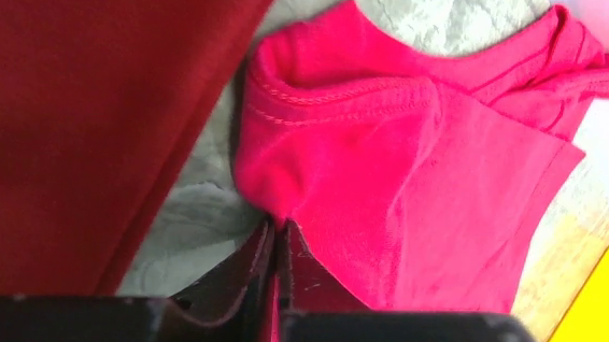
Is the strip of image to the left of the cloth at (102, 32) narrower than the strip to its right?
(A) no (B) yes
B
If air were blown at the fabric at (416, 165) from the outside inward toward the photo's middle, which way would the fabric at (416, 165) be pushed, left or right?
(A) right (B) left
B
